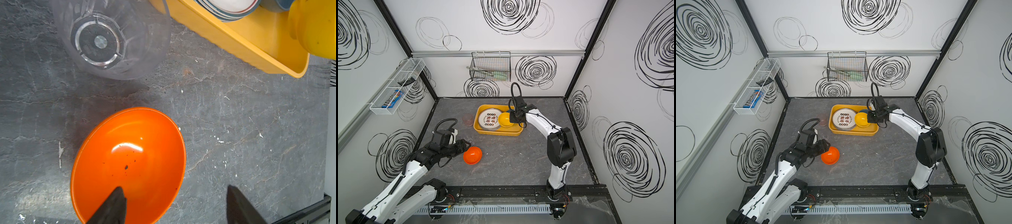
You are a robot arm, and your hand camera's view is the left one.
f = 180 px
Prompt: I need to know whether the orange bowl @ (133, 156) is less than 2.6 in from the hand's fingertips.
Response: No.

